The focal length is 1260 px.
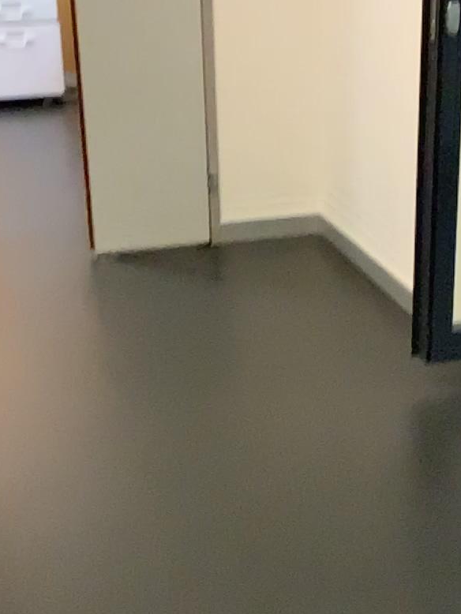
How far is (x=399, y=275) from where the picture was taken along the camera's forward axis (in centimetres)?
399

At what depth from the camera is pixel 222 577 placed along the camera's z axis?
2546 mm

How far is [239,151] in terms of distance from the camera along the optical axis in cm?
458

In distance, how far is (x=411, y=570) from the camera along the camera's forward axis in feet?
8.29

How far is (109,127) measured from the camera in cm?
440

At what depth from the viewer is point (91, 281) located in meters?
4.35

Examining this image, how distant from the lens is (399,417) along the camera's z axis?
321cm

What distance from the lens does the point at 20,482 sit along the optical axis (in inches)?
117

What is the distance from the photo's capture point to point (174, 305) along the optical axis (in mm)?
4096
